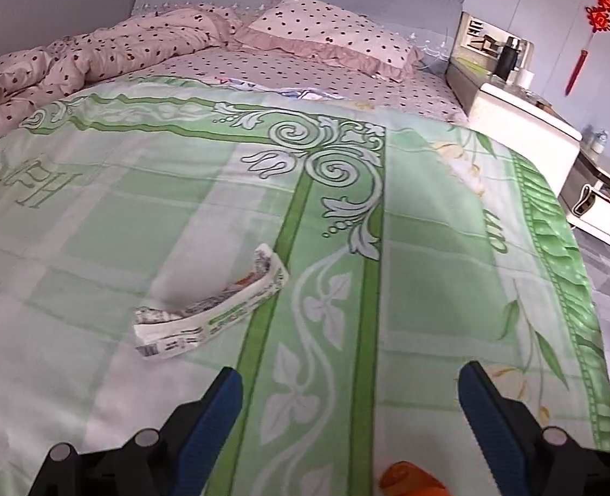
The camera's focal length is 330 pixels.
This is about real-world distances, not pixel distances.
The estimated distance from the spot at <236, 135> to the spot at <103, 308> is 0.295 m.
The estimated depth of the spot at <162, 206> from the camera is 0.336 m.
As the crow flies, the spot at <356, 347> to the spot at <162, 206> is 0.246 m.
